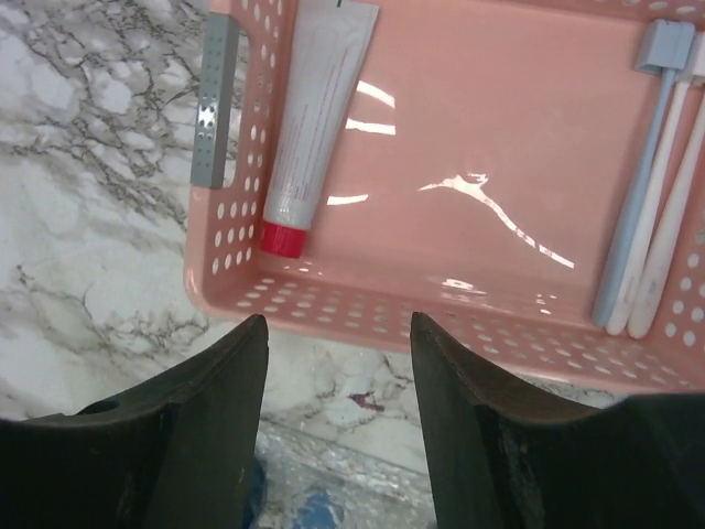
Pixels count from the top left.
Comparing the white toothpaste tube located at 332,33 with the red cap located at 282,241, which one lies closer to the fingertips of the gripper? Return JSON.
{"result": "red cap"}
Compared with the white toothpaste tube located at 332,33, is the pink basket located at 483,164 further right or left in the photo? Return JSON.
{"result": "right"}
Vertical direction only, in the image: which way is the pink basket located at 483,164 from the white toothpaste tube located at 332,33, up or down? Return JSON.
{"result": "down"}
